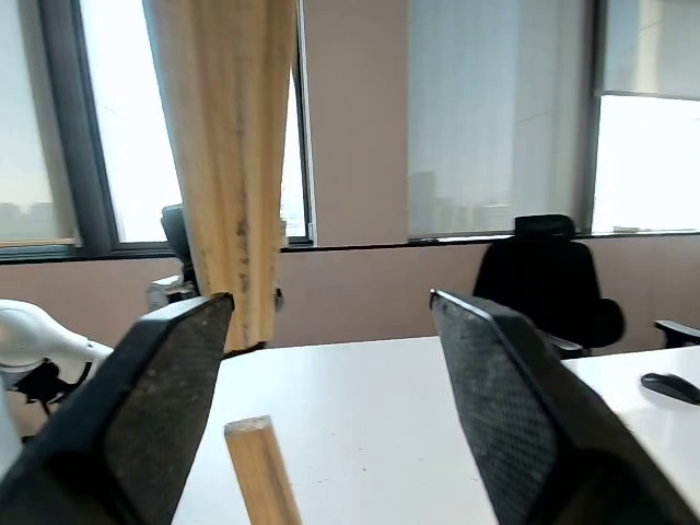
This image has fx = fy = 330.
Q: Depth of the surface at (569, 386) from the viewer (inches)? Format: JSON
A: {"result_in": 2.3}
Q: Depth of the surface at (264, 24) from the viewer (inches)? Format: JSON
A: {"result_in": 4.3}
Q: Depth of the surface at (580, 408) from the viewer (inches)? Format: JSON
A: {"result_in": 2.1}
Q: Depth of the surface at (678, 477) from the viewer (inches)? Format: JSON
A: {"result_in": 17.6}
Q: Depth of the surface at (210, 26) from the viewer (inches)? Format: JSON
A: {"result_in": 4.1}
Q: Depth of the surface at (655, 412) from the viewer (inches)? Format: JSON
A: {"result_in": 23.3}
